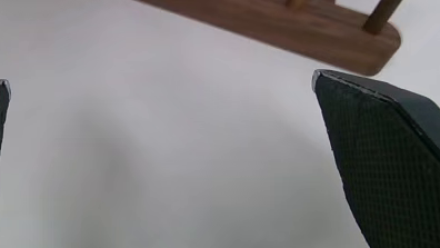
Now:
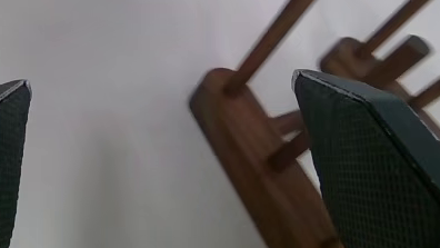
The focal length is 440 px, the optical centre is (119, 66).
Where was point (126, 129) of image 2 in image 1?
[19, 26]
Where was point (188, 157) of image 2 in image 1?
[82, 32]
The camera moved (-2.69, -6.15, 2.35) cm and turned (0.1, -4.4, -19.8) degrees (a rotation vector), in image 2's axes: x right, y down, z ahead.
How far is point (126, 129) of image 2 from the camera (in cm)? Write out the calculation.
Same point in image 1: (19, 26)
Lens distortion: small
Without the rotation = (19, 26) rotated by (-0.1, 4.4, 19.8) degrees = (72, 2)
Parallax in y = 2 - 129 = -127 px
Pixels from centre = 2 - 66 = -64 px
Depth = (focal length · move down - pixels from centre · move ahead) / parallax = (440 · (-6.15) - (-64) · 2.35) / (-127) = (-2706 - (-150.4)) / (-127) = -2555.6 / (-127) = 20.1 cm
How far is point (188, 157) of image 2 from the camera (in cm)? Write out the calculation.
Same point in image 1: (82, 32)
Lens distortion: small
Without the rotation = (82, 32) rotated by (-0.1, 4.4, 19.8) degrees = (129, 28)
Parallax in y = 28 - 157 = -129 px
Pixels from centre = 28 - 66 = -38 px
Depth = (focal length · move down - pixels from centre · move ahead) / parallax = (440 · (-6.15) - (-38) · 2.35) / (-129) = (-2706 - (-89.3)) / (-129) = -2616.7 / (-129) = 20.3 cm
